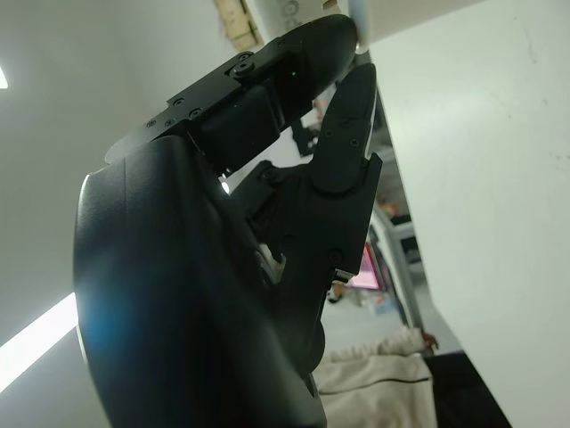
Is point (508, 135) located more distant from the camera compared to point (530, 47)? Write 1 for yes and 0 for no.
1

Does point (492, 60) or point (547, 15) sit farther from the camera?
point (492, 60)

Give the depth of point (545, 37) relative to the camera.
about 5.2 inches

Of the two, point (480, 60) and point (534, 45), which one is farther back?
point (480, 60)

